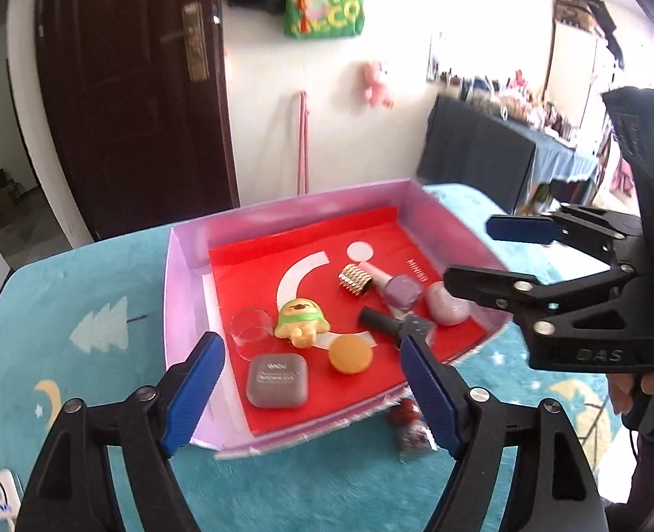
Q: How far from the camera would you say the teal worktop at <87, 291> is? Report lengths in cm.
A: 26.6 centimeters
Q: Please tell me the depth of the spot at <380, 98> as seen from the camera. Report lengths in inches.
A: 42.6 inches
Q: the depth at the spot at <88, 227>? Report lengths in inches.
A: 38.1 inches
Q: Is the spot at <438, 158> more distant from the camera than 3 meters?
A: no
